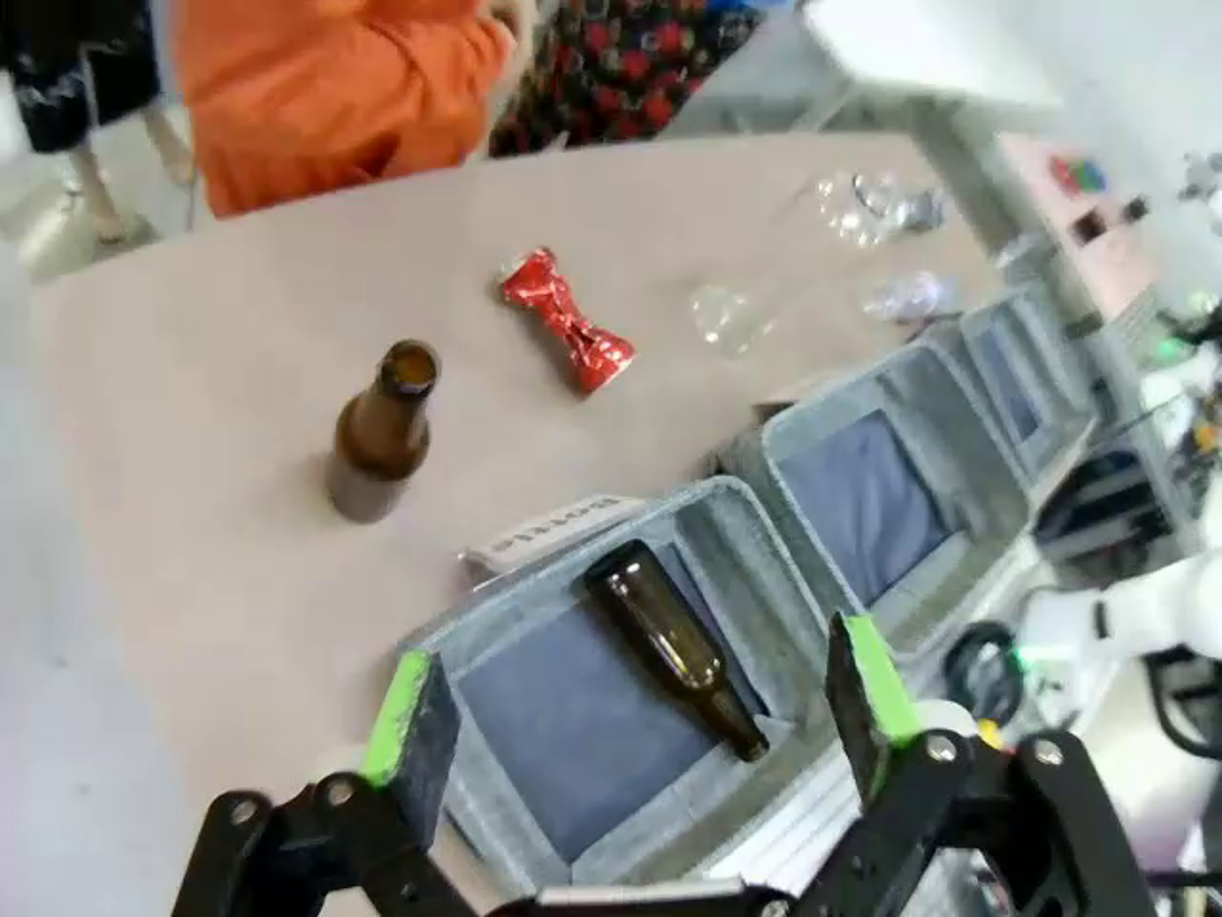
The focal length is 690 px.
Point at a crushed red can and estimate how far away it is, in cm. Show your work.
Location: (531, 285)
Endpoints: (516, 262), (613, 375)
Span in the image = sqrt((613 - 516)^2 + (375 - 262)^2) = 149 px
Physical span: about 11.7 cm
Distance from the camera = focal length * physical span / span in the image = 690 * 11.7 / 149 = 54.2 cm
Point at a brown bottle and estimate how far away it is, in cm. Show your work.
Location: (631, 581)
Endpoints: (655, 676), (711, 636)
Span in the image = sqrt((711 - 655)^2 + (676 - 636)^2) = 69 px
Physical span: about 4.9 cm
Distance from the camera = focal length * physical span / span in the image = 690 * 4.9 / 69 = 49.0 cm
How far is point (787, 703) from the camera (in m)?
0.53
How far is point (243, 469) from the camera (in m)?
0.43
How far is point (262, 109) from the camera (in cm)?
46.8
